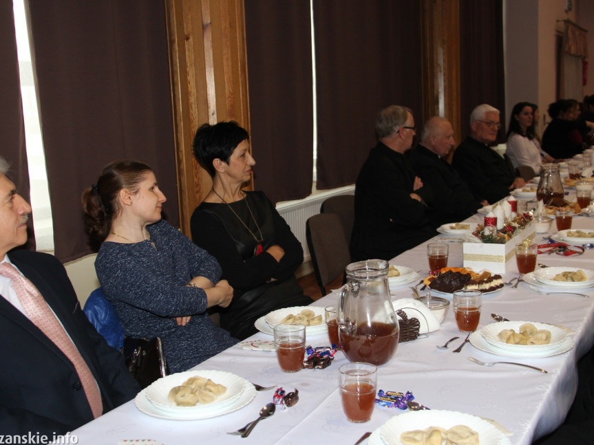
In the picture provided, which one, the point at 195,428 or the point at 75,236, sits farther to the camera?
the point at 75,236

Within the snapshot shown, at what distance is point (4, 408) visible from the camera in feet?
4.53

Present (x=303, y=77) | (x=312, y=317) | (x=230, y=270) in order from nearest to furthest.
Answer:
1. (x=312, y=317)
2. (x=230, y=270)
3. (x=303, y=77)

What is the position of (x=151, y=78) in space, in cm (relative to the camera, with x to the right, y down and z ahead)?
(-79, -78, 330)

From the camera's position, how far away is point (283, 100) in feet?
14.8

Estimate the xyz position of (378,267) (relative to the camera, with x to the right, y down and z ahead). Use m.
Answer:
(0.18, 0.10, 1.35)

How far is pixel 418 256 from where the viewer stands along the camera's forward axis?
2.55 m

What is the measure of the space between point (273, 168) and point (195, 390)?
3304mm

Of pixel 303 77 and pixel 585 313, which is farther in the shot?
pixel 303 77

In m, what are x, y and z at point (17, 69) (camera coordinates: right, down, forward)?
(-1.20, -0.65, 2.61)

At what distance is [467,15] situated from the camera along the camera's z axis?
7.80 m

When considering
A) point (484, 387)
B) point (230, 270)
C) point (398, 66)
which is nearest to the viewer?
point (484, 387)

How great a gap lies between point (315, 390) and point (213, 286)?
41.4 inches

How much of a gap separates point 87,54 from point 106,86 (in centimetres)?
18

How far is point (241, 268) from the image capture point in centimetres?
251

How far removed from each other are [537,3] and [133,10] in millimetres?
8014

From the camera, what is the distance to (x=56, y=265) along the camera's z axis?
1.82m

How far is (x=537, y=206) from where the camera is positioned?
2.90m

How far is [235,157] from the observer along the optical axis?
2.70 metres

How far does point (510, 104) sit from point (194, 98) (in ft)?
25.3

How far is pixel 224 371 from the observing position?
1.41 meters

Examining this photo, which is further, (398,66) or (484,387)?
(398,66)

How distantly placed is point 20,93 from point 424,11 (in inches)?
204
